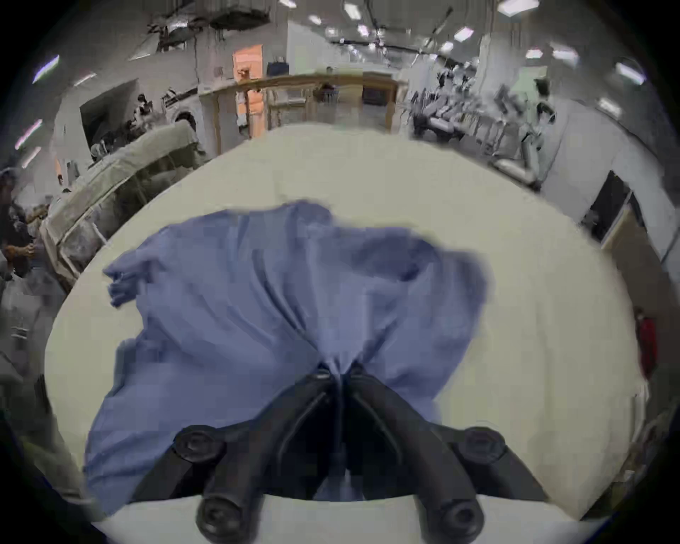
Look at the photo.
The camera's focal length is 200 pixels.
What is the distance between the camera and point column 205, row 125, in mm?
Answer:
1340
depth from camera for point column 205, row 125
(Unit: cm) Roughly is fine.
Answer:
135
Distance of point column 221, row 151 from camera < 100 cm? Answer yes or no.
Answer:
no
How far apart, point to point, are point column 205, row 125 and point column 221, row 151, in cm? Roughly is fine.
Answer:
35
